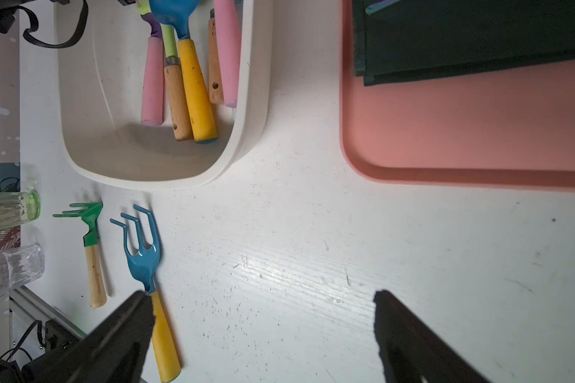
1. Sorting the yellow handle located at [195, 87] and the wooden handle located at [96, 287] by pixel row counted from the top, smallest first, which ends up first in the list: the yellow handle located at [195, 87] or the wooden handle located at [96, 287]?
the yellow handle
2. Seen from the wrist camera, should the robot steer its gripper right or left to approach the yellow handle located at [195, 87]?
left
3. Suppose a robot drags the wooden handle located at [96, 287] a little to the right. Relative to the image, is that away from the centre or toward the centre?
toward the centre
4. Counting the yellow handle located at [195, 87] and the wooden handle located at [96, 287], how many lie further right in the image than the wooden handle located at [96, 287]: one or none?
one
